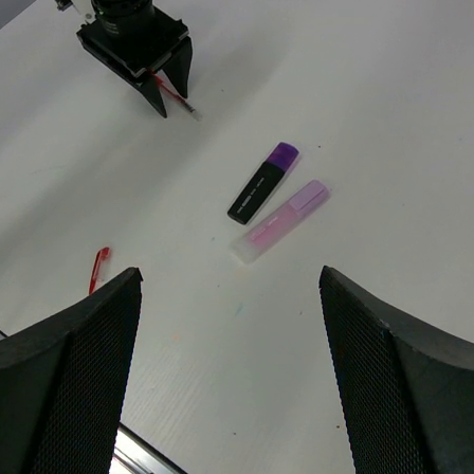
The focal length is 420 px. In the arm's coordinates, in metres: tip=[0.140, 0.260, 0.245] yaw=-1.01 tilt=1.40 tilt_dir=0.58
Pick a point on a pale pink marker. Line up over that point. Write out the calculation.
Pale pink marker: pixel (279, 220)
Spot straight below the gripper: (258, 385)
Gap right in the picture ≈ 0.028 m
Gap up in the picture ≈ 0.152 m
Picture right, in the arm's axes = (cos(yaw), sin(yaw)) = (cos(-1.01), sin(-1.01)) = (0.532, -0.847)
Picture up, in the arm's axes = (-sin(yaw), cos(yaw)) = (0.847, 0.532)
Move = gap right × picture right + gap up × picture up = 0.028 × (0.532, -0.847) + 0.152 × (0.847, 0.532) = (0.144, 0.057) m
Goal = tip + move = (0.140, 0.260) + (0.144, 0.057) = (0.284, 0.317) m
Distance to move = √(0.144² + 0.057²) = 0.155 m
Lined up before moving (within 0.02 m)? 0.155 ≥ 0.02, so no
